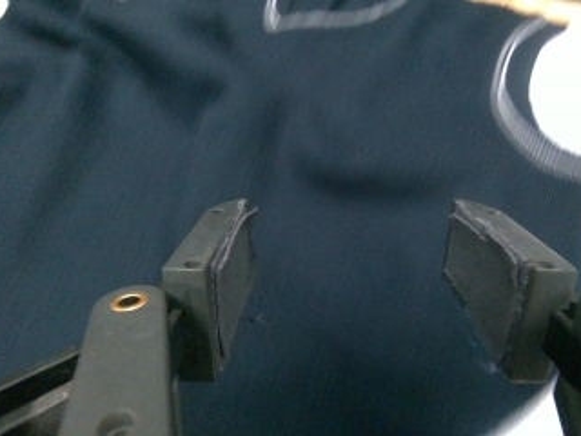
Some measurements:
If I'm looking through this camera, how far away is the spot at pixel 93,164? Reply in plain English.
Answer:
The depth of the spot at pixel 93,164 is 22.3 centimeters.
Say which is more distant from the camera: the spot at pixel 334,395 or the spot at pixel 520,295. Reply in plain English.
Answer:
Looking at the spot at pixel 334,395 and the spot at pixel 520,295, the one further back is the spot at pixel 334,395.
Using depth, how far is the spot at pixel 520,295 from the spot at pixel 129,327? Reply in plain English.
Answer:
Taking depth into account, the spot at pixel 520,295 and the spot at pixel 129,327 are 6.9 centimeters apart.
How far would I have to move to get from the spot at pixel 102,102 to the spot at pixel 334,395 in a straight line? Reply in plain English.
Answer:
From the spot at pixel 102,102 to the spot at pixel 334,395 it is 22.7 centimeters.
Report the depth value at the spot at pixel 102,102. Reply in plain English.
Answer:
The image puts the spot at pixel 102,102 at a depth of 25.9 centimeters.
